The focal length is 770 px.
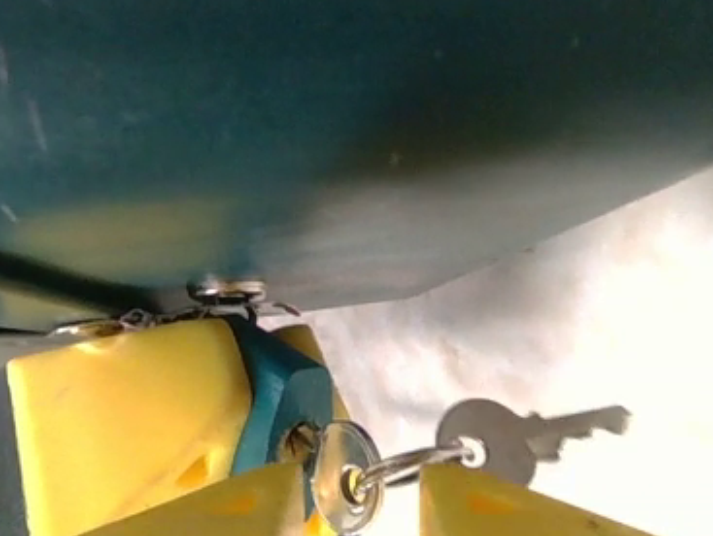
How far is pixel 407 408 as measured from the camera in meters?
0.292

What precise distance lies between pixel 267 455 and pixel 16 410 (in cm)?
4.0

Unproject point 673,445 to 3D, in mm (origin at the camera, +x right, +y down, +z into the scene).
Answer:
(61, 34, 149)

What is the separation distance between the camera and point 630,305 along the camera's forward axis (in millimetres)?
150

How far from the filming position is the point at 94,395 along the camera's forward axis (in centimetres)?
11.2

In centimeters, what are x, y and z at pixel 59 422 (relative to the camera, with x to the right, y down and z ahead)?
(-4.3, 2.2, 11.2)

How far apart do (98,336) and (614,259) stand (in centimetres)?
9.7

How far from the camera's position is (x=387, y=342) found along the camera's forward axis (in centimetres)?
29.4

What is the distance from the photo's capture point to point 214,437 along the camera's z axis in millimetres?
107

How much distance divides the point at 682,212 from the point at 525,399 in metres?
0.084

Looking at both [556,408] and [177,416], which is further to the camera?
[556,408]

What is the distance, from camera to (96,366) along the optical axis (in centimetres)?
11.4

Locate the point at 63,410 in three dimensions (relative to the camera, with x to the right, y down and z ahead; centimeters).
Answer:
(-4.3, 2.1, 11.2)

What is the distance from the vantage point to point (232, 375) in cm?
10.9

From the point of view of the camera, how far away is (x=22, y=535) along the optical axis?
11.0cm

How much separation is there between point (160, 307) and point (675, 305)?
90 millimetres

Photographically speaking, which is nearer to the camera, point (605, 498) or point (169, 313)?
point (169, 313)

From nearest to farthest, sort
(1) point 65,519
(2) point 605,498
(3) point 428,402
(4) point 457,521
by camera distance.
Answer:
(4) point 457,521 < (1) point 65,519 < (2) point 605,498 < (3) point 428,402

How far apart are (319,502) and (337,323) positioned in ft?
0.814

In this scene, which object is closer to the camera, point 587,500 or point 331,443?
point 331,443

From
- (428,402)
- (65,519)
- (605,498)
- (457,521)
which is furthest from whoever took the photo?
(428,402)

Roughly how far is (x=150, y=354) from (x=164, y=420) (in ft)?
0.033

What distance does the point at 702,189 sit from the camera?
0.124m
